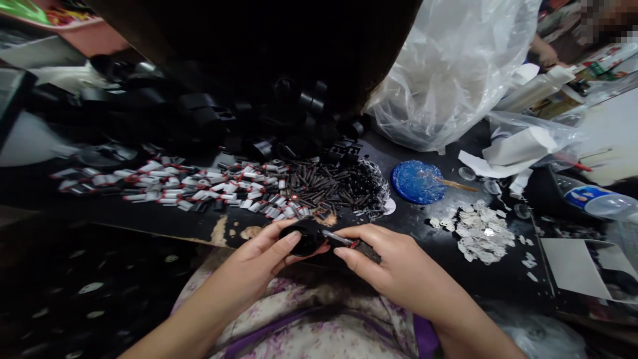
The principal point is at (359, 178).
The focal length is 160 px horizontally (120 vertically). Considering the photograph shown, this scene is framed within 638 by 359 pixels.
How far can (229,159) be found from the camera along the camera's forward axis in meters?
0.252

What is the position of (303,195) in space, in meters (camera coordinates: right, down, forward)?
(-0.090, 0.036, 0.258)

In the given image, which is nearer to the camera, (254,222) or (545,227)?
(254,222)

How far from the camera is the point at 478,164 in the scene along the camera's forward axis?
435mm

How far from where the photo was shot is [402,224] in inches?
11.45

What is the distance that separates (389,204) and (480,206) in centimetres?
23.0

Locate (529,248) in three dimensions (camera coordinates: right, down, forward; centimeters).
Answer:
(38.2, 21.2, 36.0)

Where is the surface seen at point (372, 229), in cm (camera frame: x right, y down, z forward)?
(1.3, 7.3, 17.2)

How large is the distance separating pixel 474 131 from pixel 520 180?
261 millimetres

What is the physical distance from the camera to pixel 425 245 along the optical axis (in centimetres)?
29.1

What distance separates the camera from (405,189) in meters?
0.317

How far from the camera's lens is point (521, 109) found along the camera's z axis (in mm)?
546

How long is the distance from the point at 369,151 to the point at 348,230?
244 mm

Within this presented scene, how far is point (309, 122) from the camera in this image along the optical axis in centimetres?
24.5

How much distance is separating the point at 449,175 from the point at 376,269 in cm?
33.7

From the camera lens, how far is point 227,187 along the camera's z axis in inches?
8.69

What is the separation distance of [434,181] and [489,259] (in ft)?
0.705

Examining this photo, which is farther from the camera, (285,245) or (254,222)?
(254,222)

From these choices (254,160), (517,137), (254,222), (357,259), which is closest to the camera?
(357,259)

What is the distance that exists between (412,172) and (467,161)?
0.216 metres

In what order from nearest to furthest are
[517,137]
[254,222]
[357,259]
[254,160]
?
[357,259], [254,222], [254,160], [517,137]

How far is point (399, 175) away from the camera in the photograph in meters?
0.324

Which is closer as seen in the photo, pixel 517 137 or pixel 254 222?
pixel 254 222
